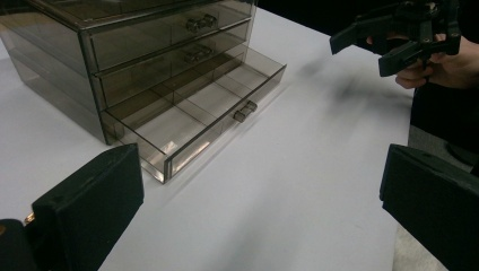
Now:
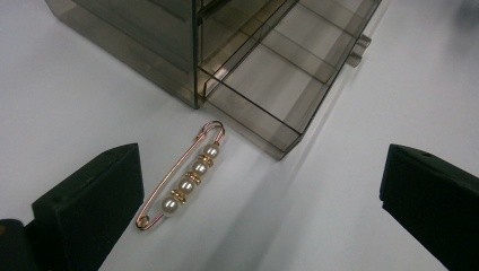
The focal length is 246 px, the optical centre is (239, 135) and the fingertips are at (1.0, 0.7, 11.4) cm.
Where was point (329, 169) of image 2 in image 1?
[205, 193]
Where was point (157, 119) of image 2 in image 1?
[76, 151]
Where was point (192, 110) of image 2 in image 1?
[106, 145]
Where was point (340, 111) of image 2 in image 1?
[227, 152]
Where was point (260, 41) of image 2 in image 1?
[175, 104]
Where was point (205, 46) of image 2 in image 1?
[110, 97]
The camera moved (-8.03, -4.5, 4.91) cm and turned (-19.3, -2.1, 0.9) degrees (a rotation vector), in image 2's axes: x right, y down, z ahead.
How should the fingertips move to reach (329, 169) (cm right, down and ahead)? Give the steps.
Same point in image 1: (205, 193)
Lens distortion: small
With the camera's turn undone = (205, 193) rotated by (19.3, 2.1, -0.9) degrees = (215, 109)
Shift in x = 215 − 329 = -114 px
Pixels from centre = 215 − 239 = -24 px
Depth = (focal length × move right − pixels from centre × move ahead) ÷ shift = (246 × (-8.03) − (-24) × 4.91) ÷ (-114) = (-1975.38 − (-117.84)) ÷ (-114) = -1857.54 ÷ (-114) = 16.3 cm
Right of the camera = (x − centre x) × depth ÷ focal length = (329 − 239) × 16.3 ÷ 246 = 6.0 cm
Down from the camera = (y − centre y) × depth ÷ focal length = (169 − 135) × 16.3 ÷ 246 = 2.3 cm
Offset = (right, down, depth) − fingertips = (6.0, 2.3, 16.3) − (1.0, 0.7, 11.4) = (5.0, 1.6, 4.9) cm
Between the fingers? no
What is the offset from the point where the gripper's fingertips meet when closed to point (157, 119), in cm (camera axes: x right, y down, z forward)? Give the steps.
Same point in image 1: (76, 151)
Lens distortion: small
With the camera's turn undone = (76, 151) rotated by (19.3, 2.1, -0.9) degrees = (83, 70)
Shift in x = 83 − 157 = -74 px
Pixels from centre = 83 − 239 = -156 px
Depth = (focal length × move right − pixels from centre × move ahead) ÷ shift = (246 × (-8.03) − (-156) × 4.91) ÷ (-74) = (-1975.38 − (-765.96)) ÷ (-74) = -1209.42 ÷ (-74) = 16.3 cm
Right of the camera = (x − centre x) × depth ÷ focal length = (157 − 239) × 16.3 ÷ 246 = -5.4 cm
Down from the camera = (y − centre y) × depth ÷ focal length = (119 − 135) × 16.3 ÷ 246 = -1.1 cm
Offset = (right, down, depth) − fingertips = (-5.4, -1.1, 16.3) − (1.0, 0.7, 11.4) = (-6.4, -1.8, 4.9) cm
Between the fingers? no
